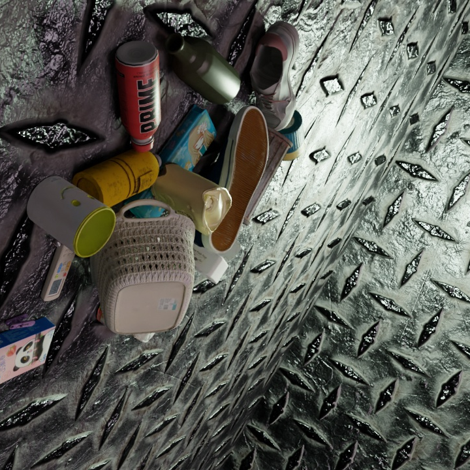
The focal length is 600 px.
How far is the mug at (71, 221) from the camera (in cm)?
87.6
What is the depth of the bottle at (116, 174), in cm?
96.7
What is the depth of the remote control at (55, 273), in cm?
101.1
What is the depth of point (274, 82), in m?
1.14
